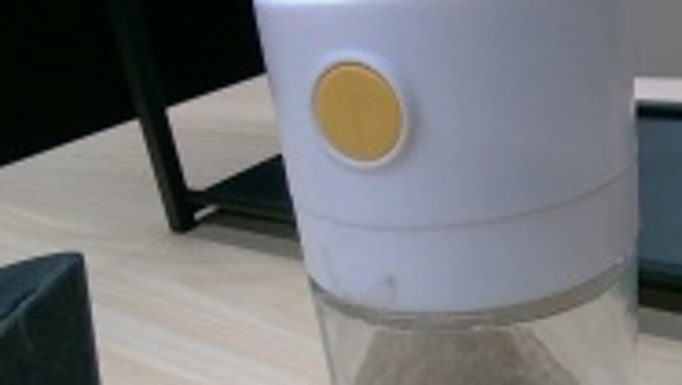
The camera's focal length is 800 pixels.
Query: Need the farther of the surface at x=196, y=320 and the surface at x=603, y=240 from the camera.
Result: The surface at x=196, y=320.
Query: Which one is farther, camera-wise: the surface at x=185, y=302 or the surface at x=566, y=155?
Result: The surface at x=185, y=302.
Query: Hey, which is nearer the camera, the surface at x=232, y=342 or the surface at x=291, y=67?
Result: The surface at x=291, y=67.
